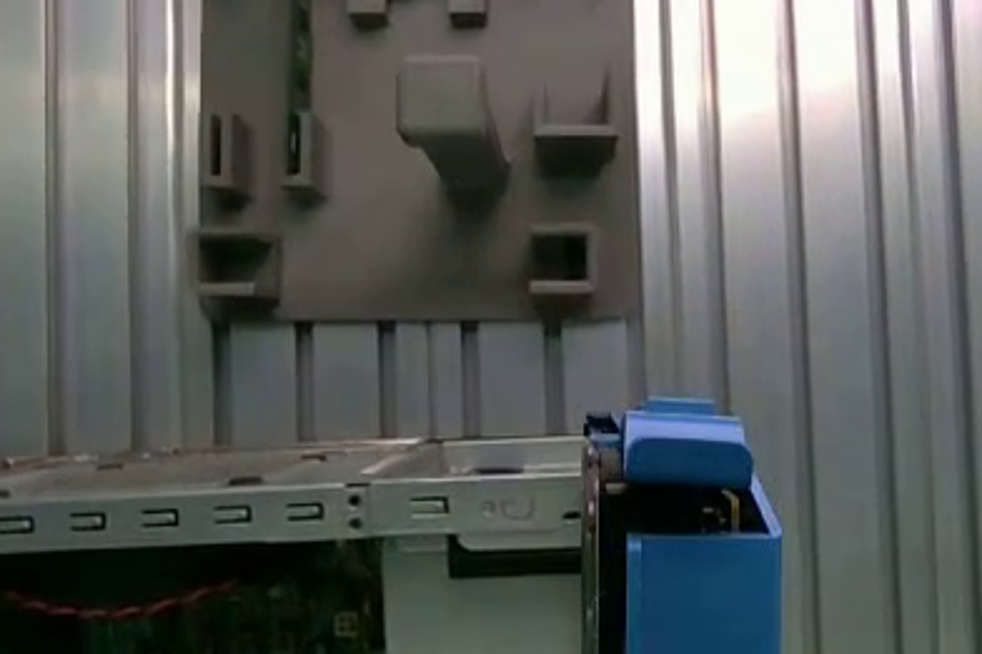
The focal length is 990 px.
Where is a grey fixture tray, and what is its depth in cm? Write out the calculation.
Location: (419, 36)
Endpoints: (204, 99), (633, 89)
Apparent span = √((633 − 204)² + (99 − 89)²) = 429 px
Physical span ≈ 20.3 cm
Depth = focal length × physical span / apparent span = 990 × 20.3 / 429 = 46.8 cm
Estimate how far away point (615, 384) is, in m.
0.474
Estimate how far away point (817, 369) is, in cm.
47.8
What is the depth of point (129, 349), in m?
0.467
